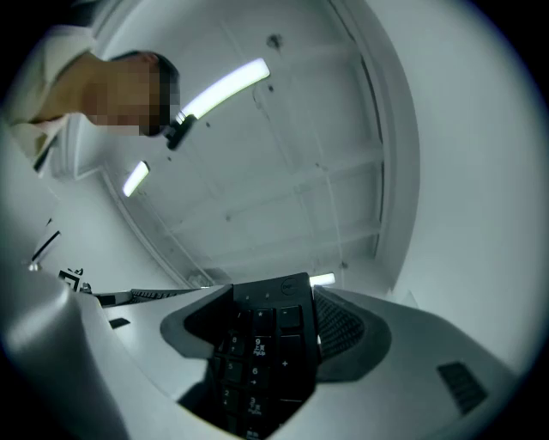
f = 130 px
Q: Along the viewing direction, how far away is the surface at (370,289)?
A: about 7.3 feet
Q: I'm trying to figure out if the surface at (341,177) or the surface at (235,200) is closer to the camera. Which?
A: the surface at (341,177)
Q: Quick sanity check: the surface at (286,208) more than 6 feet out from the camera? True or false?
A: true
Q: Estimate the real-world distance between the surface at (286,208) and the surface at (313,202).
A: about 1.6 feet
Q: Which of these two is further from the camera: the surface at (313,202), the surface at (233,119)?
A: the surface at (313,202)
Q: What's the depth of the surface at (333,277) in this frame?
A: about 7.0 feet
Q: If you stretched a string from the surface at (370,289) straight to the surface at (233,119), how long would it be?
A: about 13.2 feet
